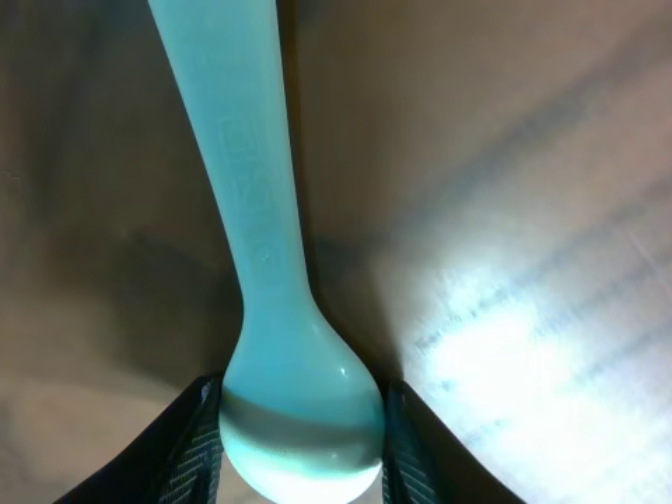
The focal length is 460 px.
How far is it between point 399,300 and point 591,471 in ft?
0.210

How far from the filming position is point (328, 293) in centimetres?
8.7

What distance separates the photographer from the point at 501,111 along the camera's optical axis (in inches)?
2.98

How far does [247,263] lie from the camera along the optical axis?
0.266ft

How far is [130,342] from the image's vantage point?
0.090 meters

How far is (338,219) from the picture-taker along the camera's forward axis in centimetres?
8.2

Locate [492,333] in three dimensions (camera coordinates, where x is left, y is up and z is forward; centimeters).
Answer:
(-3.0, -1.6, 9.2)

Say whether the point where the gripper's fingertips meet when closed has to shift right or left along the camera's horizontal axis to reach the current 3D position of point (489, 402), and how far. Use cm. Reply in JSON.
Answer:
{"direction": "right", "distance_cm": 4.1}

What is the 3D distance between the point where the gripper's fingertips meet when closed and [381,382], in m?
0.019

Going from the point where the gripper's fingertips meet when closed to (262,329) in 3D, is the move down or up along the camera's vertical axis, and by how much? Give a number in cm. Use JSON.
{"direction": "up", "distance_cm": 2.0}

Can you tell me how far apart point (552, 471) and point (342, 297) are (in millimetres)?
66

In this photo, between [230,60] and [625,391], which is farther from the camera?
[625,391]

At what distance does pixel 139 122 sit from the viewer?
2.90 inches

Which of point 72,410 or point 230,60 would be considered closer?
point 230,60

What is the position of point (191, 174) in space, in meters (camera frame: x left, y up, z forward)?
(0.025, 0.014, 0.077)

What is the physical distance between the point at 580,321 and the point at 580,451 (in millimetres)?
34

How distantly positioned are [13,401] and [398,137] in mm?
99

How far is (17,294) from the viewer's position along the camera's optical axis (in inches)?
3.33

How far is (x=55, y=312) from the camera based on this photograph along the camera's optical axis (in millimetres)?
87

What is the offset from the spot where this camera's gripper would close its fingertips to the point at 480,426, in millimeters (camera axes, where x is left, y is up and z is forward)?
(-40, -3, 7)

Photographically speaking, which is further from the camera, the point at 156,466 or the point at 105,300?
the point at 105,300

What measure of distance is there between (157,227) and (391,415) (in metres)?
0.057

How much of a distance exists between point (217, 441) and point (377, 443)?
1.33 inches

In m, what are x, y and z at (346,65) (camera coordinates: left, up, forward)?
(-0.002, 0.029, 0.072)

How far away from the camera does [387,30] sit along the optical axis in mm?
70
